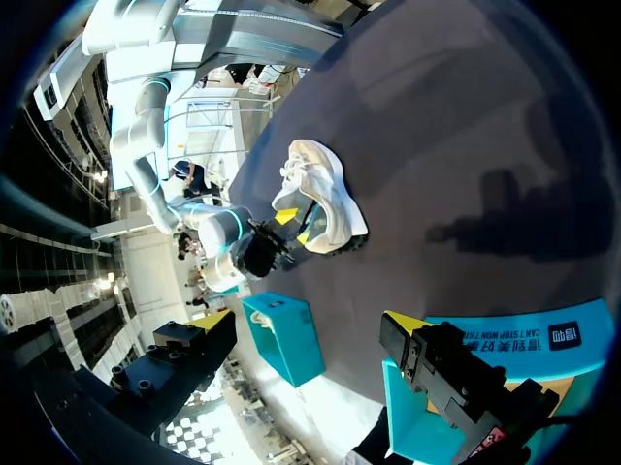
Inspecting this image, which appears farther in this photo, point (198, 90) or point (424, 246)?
point (198, 90)

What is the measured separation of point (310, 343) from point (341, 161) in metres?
0.570

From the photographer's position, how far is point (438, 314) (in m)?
0.292

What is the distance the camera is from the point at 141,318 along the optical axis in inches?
199.26

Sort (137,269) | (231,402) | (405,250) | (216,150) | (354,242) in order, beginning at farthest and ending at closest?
(231,402) → (137,269) → (216,150) → (354,242) → (405,250)

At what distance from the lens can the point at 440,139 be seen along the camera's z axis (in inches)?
9.51

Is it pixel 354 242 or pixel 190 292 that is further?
pixel 190 292

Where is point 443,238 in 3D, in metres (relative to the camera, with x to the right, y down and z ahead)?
(0.213, 0.003, 0.273)

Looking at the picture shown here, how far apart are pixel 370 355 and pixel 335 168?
18.08 inches

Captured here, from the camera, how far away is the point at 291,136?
0.555 metres

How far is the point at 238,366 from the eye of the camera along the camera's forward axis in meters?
7.235

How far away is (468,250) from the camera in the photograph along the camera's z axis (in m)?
0.240

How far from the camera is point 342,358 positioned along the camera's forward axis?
551mm

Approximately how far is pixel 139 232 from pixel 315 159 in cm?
769.6

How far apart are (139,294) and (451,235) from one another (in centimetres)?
810.2

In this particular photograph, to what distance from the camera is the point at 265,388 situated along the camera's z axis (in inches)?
217.19

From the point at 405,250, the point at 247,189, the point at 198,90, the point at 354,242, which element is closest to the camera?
the point at 405,250

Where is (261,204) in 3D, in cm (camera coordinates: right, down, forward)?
(-19.2, -13.1, 81.5)

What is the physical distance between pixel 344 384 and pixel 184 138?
14.033ft

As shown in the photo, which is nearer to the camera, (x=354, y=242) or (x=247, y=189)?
(x=354, y=242)

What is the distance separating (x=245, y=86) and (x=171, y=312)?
7189 millimetres

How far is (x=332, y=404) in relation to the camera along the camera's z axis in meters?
2.285

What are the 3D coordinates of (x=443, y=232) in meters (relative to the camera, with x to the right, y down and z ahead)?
(0.211, -0.006, 0.271)
